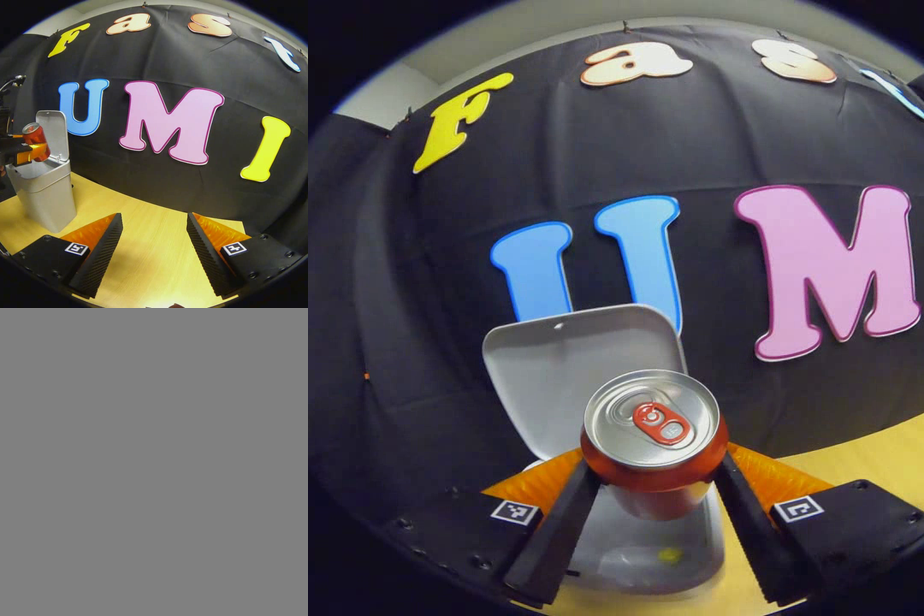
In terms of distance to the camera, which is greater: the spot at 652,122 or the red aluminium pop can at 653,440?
spot at 652,122

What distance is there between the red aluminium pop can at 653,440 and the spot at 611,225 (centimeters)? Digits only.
38.0

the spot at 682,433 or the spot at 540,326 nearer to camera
spot at 682,433

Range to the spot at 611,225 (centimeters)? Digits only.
41.6

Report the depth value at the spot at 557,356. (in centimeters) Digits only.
25.0

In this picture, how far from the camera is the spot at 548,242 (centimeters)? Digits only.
44.5

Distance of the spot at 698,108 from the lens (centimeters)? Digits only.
36.0

